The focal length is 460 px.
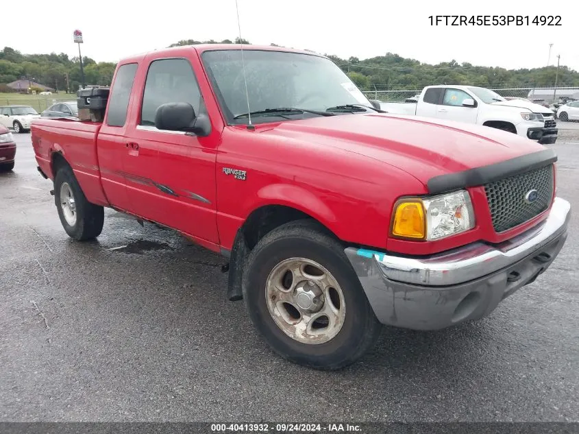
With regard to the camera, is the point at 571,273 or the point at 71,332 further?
the point at 571,273

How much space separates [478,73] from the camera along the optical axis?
32.1m

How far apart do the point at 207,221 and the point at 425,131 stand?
159 cm

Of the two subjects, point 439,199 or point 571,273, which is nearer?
point 439,199

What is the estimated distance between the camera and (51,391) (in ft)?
8.52

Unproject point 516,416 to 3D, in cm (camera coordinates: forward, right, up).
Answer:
(233, 115, -101)

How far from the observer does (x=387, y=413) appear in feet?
7.79

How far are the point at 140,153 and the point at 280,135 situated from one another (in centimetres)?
144

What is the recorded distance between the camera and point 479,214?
2.32 meters

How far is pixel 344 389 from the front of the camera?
257cm

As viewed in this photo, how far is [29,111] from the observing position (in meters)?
26.4

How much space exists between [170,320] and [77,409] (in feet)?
3.44

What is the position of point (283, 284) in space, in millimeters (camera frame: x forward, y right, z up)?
(2887, -39, -426)

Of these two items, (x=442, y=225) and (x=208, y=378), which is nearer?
(x=442, y=225)

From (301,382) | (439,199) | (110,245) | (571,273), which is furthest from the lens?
(110,245)

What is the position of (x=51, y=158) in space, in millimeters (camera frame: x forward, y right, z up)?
(5352, -2769, 678)

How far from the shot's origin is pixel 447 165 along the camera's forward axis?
2322 mm

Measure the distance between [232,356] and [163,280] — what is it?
5.06ft

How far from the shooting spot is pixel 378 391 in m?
2.55

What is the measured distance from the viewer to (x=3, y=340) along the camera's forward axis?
10.4ft

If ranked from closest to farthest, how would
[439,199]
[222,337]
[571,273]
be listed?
[439,199]
[222,337]
[571,273]

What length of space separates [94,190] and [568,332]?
4267 millimetres

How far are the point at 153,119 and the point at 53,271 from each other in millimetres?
1906
